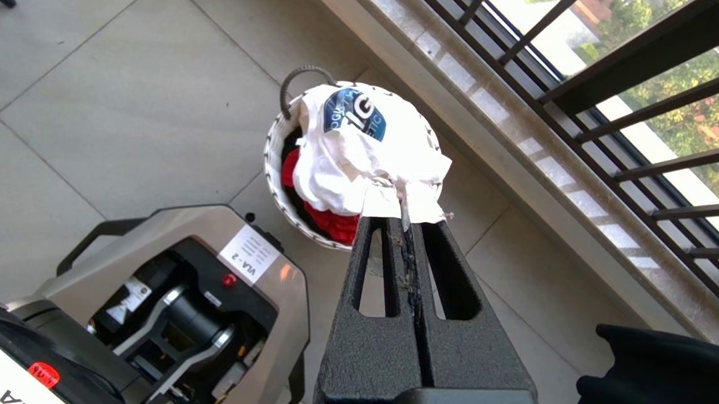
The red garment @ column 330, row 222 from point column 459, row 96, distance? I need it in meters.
Somewhere around 0.475 meters.
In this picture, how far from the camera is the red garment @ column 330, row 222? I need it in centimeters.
Roughly 87.2 centimeters.
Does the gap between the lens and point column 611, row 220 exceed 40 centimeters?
yes
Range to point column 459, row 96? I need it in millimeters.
Point column 459, row 96 sits about 1041 millimeters away.
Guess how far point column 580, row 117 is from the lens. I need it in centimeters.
Somewhere near 97.1 centimeters.
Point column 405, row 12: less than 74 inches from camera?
yes
